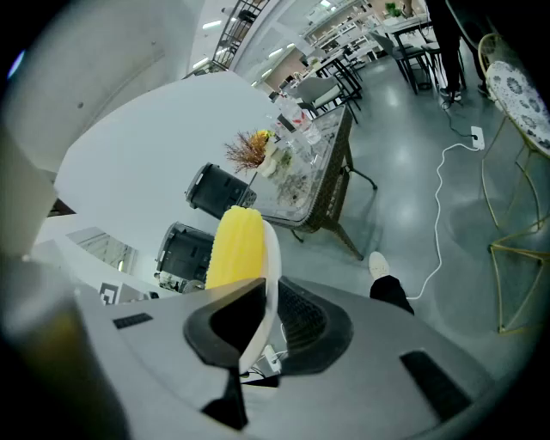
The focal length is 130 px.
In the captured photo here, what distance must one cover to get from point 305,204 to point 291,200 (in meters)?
0.082

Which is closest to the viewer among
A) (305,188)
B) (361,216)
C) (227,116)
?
(305,188)

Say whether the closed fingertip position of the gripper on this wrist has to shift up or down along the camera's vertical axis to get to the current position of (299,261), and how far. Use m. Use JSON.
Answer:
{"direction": "down", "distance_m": 0.333}

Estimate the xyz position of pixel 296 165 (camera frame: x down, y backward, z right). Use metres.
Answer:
(-0.225, -0.547, 0.096)

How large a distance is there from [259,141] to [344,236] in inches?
25.11

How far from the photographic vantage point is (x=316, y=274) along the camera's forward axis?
35.19 inches

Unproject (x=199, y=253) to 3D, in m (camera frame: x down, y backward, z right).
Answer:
(0.425, -1.319, -0.841)

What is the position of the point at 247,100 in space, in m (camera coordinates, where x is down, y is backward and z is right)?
(-2.475, -2.210, -0.565)

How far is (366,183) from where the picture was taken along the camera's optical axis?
0.895 metres

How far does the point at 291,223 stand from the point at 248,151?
16.16 inches

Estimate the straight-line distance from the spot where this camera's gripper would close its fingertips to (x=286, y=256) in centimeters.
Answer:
114.2

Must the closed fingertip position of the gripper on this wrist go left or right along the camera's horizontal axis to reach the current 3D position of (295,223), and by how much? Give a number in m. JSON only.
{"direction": "right", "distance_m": 0.067}

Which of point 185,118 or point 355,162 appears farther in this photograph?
point 185,118

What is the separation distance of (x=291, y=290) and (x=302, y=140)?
0.702 metres

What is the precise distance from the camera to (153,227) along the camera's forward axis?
4.849 ft

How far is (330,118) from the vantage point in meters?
0.497

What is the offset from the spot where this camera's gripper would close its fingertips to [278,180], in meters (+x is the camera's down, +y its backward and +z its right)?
(-0.227, -0.499, 0.029)

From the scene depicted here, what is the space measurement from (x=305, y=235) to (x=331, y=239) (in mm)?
254

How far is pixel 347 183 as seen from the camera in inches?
27.27

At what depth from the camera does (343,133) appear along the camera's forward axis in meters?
0.414

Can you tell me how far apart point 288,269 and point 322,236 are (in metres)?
0.421

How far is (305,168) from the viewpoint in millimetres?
481

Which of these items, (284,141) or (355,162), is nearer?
(284,141)

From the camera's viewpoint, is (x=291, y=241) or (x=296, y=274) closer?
(x=296, y=274)

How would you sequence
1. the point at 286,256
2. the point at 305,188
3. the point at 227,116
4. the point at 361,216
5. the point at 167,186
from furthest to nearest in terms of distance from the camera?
the point at 227,116, the point at 167,186, the point at 286,256, the point at 361,216, the point at 305,188

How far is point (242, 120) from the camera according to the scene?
2.162 metres

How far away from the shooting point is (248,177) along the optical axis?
2279 mm
